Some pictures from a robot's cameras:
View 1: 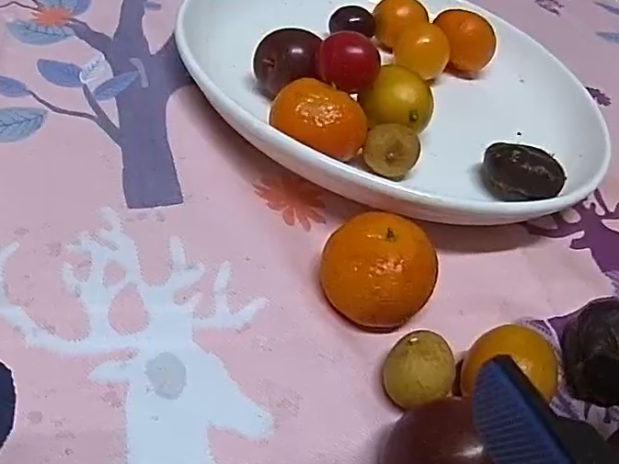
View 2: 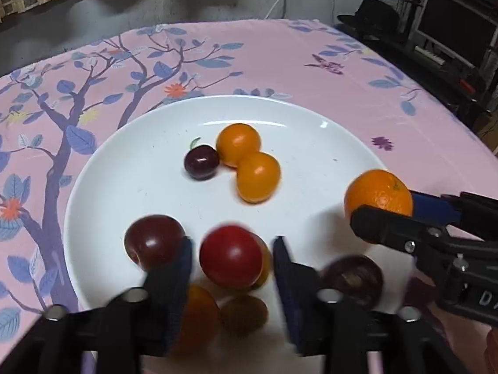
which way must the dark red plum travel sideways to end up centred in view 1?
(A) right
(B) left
(B)
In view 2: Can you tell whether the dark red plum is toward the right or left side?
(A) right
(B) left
(B)
